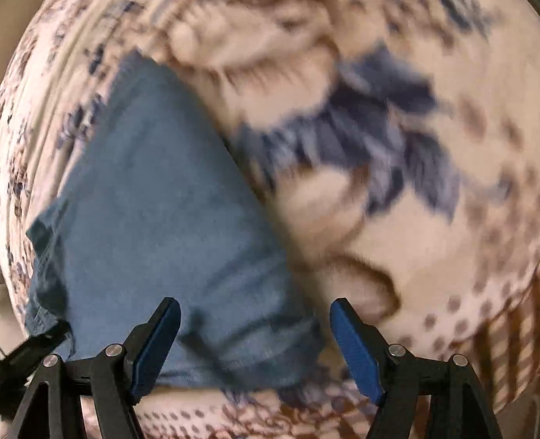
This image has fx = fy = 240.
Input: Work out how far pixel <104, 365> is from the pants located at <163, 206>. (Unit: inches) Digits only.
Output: 4.1
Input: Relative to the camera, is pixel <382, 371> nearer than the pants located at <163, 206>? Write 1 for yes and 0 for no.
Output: 1
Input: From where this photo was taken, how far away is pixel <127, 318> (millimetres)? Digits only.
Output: 153
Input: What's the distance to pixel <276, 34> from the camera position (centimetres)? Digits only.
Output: 14.0
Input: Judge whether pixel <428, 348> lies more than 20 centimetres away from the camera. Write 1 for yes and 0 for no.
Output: 0
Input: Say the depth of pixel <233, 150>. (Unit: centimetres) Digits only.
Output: 15.5
